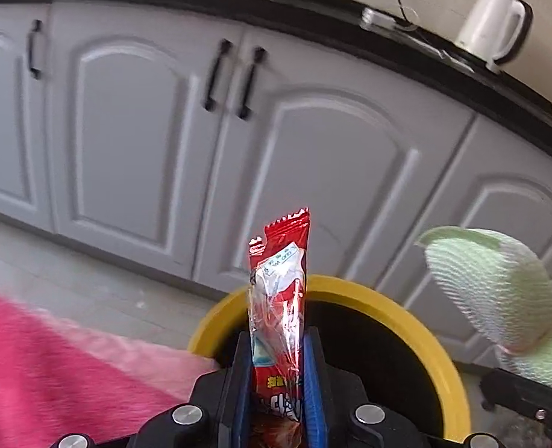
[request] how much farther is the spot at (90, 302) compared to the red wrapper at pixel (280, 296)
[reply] About 74.3 centimetres.
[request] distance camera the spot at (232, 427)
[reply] About 7.2 centimetres.
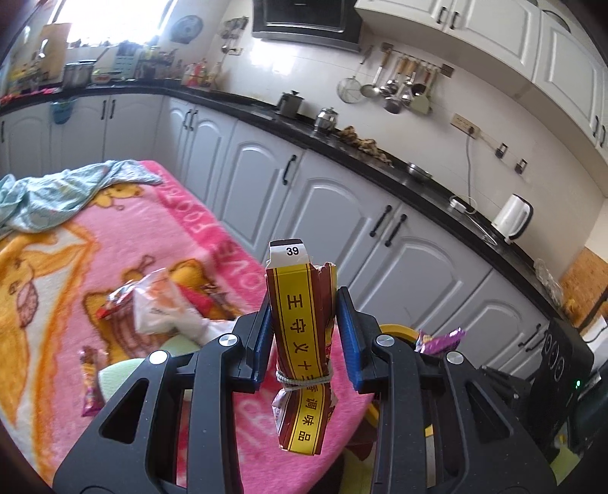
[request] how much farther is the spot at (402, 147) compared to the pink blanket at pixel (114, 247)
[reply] About 83.1 centimetres.
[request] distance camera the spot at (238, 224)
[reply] About 112.3 centimetres.
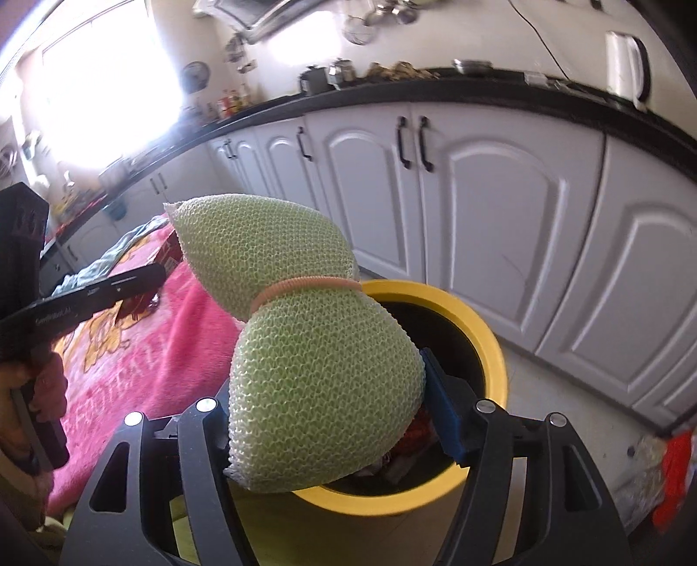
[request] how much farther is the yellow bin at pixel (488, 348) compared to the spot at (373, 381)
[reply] About 16.5 centimetres.
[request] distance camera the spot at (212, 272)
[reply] About 8.9 centimetres.
